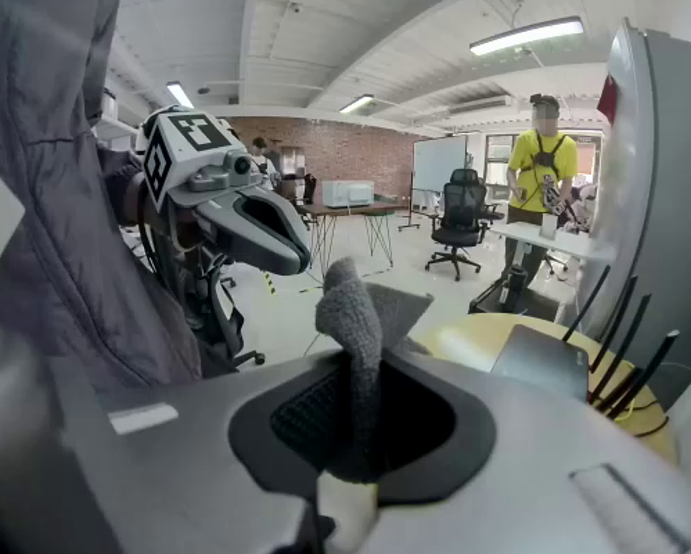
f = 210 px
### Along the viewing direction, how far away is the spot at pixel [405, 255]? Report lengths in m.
approx. 2.706 m

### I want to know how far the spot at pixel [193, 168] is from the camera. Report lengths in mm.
approx. 165 mm

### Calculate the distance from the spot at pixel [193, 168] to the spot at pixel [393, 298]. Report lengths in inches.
approx. 8.5 in

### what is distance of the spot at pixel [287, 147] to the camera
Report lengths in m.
approx. 3.741 m

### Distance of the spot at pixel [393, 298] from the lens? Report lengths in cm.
approx. 10.8 cm

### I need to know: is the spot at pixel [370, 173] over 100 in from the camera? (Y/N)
Y

